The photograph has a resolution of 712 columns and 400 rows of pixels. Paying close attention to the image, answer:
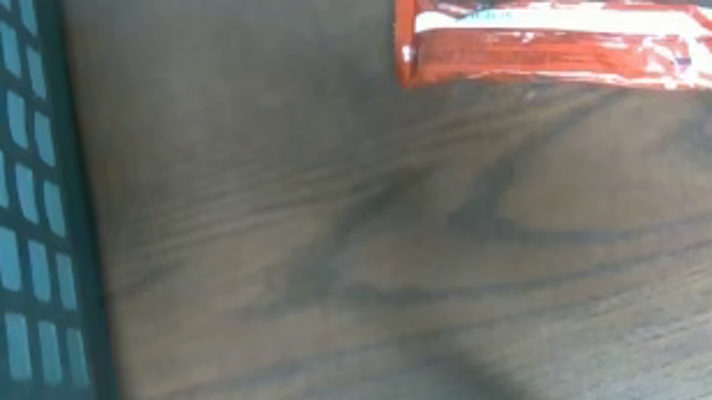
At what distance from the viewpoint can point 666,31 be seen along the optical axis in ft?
1.221

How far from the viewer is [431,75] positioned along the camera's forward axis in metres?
0.395

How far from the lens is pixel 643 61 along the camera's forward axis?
14.63 inches

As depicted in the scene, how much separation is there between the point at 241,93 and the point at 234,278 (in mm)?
101

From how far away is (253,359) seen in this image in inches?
14.84

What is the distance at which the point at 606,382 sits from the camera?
334 mm

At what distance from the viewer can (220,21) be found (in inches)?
17.06

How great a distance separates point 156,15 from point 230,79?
62mm

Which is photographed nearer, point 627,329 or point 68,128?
point 627,329

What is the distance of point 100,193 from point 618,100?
0.276 m

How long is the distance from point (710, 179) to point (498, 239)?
0.351ft

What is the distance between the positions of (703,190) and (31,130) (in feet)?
1.053

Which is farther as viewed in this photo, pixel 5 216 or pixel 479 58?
pixel 479 58

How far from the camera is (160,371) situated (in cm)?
38.6

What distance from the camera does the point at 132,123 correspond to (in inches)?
16.87

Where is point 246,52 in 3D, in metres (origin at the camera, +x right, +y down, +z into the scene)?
(-0.058, -0.079, 0.425)

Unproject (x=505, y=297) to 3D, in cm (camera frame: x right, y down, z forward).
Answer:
(7.2, 4.7, 35.6)

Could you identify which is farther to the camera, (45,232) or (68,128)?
(68,128)

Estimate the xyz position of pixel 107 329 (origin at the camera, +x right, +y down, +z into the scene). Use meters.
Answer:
(-0.126, 0.067, 0.396)

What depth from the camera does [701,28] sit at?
36.8 cm

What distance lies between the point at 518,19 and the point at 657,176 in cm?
10.7
